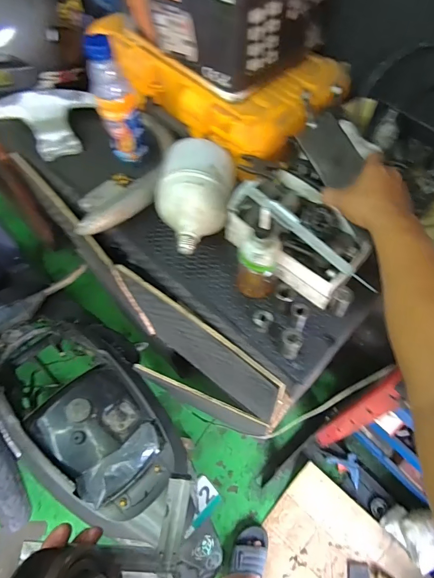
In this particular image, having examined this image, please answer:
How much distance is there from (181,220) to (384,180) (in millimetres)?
303

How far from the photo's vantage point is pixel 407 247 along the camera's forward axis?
0.379 meters

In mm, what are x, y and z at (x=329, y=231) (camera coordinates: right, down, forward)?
(196, -98, 609)

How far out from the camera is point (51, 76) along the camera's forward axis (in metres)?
0.788

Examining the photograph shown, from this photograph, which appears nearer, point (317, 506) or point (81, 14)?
point (81, 14)

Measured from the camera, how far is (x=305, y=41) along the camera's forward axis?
2.184 ft

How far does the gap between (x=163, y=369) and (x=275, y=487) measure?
617 millimetres

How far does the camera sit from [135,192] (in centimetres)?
65.0

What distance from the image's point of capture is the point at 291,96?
66.0cm

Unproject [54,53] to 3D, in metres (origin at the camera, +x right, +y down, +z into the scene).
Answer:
(-0.309, -0.459, 0.781)

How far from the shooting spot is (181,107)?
69.5cm

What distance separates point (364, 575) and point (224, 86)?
1.451 metres

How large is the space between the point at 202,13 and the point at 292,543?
145.7cm

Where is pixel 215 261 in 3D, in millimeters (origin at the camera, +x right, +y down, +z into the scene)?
(2, -48, 652)

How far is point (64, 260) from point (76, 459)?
118.7cm

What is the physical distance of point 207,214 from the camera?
59.8 centimetres

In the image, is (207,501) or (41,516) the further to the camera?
(41,516)

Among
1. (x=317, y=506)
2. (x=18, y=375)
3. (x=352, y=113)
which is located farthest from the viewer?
(x=18, y=375)

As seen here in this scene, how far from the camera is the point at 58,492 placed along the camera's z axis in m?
0.842

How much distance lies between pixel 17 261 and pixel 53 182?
83.9 cm

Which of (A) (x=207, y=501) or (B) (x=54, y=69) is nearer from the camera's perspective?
(B) (x=54, y=69)

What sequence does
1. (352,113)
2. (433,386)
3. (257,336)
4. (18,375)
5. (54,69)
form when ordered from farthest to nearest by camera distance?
(18,375)
(54,69)
(352,113)
(257,336)
(433,386)

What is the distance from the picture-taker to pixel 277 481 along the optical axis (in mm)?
1275
